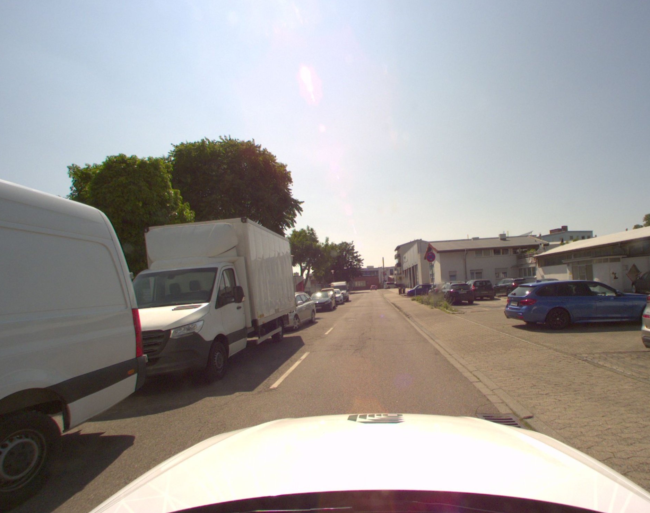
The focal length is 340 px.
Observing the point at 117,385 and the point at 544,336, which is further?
the point at 544,336

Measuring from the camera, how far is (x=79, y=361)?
3.45 meters

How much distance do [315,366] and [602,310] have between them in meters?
8.45

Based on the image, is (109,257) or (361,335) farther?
(361,335)

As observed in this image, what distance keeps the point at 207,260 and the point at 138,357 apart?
127 inches

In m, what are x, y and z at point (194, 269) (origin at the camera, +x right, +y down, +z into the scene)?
(-2.53, 0.29, 7.16)

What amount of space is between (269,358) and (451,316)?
28.5ft

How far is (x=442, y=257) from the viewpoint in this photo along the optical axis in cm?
4080

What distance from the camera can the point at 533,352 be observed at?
20.4 feet

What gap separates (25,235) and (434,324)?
436 inches

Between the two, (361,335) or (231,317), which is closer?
(231,317)

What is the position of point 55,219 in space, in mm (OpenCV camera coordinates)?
(-2578, -327, 3726)

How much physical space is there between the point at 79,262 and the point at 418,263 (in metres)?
59.1

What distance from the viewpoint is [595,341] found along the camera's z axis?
6714mm

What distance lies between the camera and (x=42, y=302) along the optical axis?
3299 mm

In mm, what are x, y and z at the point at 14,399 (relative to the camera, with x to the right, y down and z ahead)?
(-2332, 1091, 2836)

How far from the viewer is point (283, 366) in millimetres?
7058

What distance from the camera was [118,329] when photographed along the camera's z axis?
4.02 meters

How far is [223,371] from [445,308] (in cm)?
1297

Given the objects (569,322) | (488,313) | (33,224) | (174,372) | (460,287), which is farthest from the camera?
(460,287)

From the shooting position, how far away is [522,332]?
865cm

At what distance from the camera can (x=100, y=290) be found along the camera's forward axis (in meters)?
3.96

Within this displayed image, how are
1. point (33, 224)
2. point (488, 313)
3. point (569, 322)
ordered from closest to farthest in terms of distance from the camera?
point (33, 224) → point (569, 322) → point (488, 313)
